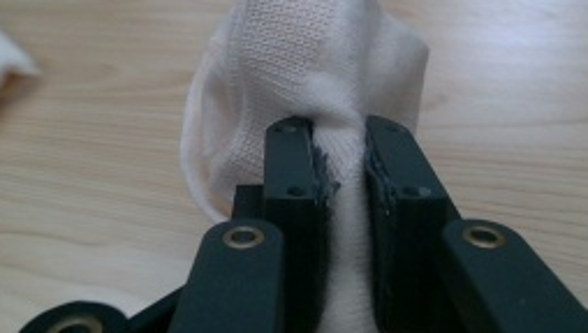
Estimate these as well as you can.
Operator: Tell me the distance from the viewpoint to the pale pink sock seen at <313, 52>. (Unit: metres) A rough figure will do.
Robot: 0.10
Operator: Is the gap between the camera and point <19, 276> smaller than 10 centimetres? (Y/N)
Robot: N
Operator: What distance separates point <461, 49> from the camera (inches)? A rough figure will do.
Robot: 9
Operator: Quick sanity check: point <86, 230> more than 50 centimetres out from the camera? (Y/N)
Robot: N
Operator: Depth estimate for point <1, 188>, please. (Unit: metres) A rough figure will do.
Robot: 0.22
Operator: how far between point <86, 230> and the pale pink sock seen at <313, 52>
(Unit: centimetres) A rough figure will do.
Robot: 14
